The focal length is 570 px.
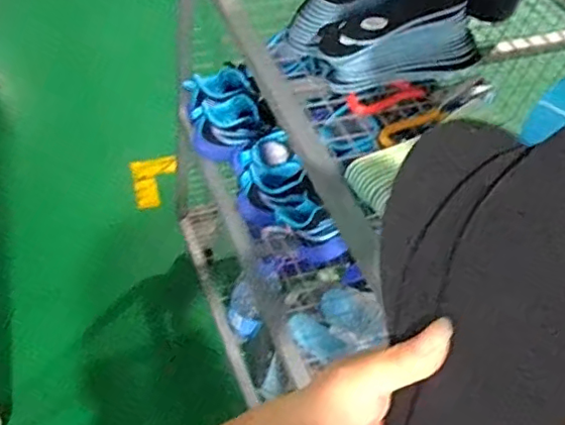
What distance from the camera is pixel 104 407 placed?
51.18 inches

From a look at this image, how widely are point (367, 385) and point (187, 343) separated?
118.3 cm

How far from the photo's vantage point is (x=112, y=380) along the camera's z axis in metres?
1.339

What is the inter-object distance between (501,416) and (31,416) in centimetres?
125.3

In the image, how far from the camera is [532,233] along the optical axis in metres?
0.249

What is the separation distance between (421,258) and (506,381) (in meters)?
0.063

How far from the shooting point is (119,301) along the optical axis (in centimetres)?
144.0

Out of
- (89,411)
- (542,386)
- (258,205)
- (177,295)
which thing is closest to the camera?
(542,386)

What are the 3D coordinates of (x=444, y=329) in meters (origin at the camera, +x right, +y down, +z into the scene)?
(0.069, 0.051, 0.254)

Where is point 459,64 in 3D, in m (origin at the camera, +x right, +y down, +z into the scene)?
(0.221, -0.187, 0.762)

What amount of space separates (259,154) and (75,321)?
737mm

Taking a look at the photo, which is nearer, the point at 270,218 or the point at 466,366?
the point at 466,366

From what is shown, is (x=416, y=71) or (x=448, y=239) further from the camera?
(x=416, y=71)

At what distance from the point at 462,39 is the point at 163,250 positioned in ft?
3.186

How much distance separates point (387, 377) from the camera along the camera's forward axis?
0.872 feet

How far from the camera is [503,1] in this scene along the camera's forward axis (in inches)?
32.49

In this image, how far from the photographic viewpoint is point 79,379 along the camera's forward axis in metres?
1.328

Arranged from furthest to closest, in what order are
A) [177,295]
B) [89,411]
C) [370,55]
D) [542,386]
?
1. [177,295]
2. [89,411]
3. [370,55]
4. [542,386]

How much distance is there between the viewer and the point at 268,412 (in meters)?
0.324

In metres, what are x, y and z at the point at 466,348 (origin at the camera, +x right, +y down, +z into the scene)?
(0.081, 0.061, 0.263)

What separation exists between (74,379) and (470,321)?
4.167ft

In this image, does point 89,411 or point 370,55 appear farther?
point 89,411

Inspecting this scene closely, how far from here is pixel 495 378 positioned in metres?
0.259
